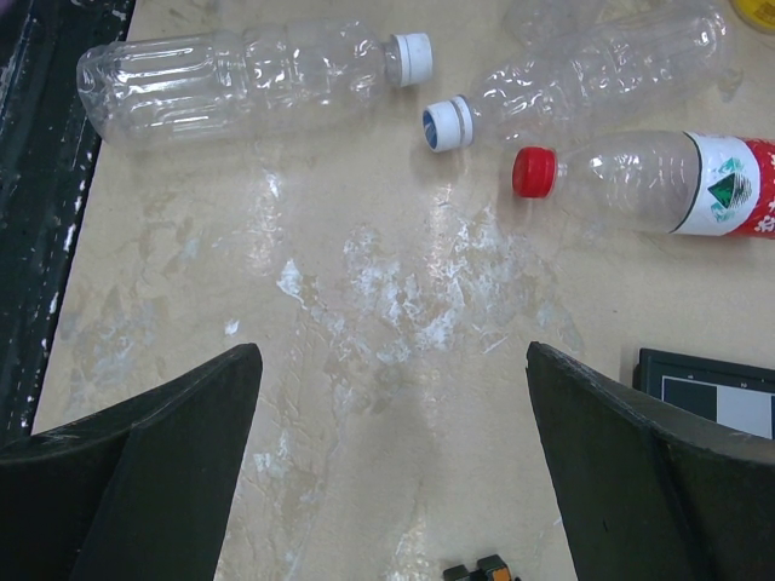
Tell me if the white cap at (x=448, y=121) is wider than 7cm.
no
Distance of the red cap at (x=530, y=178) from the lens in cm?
The camera is 30cm from the red cap at (x=530, y=178).
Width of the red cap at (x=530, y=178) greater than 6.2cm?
no
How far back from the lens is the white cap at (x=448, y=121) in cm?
30cm, roughly.
